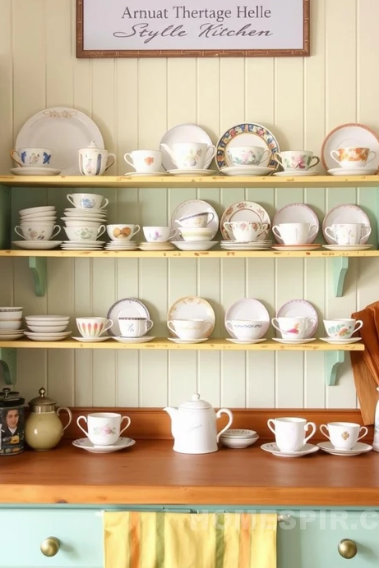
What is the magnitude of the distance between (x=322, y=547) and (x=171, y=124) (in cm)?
139

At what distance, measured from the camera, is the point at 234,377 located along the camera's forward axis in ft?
8.52

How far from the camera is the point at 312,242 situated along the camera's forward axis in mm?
2574

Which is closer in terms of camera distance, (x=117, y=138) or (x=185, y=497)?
(x=185, y=497)

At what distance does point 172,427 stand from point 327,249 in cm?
73

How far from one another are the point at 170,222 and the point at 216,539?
1.04m

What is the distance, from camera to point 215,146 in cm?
257

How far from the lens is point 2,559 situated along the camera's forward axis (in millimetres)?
2064

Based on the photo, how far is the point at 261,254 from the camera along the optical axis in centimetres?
235

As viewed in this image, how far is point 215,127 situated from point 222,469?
1.11 metres

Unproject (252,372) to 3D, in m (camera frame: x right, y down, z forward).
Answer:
(0.21, 0.29, 2.60)

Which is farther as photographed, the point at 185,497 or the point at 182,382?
the point at 182,382

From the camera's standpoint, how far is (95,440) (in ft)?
7.82

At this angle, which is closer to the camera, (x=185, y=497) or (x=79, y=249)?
(x=185, y=497)

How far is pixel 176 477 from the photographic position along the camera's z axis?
2114 millimetres

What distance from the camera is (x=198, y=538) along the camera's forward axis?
2.02 meters

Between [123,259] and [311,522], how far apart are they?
41.4 inches

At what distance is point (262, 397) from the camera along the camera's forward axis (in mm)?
2597

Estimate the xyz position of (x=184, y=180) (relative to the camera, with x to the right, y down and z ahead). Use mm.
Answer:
(-15, -312, 2354)

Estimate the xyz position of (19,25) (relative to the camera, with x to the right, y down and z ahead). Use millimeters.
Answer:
(-567, -864, 2587)

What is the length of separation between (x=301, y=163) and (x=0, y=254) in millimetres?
959
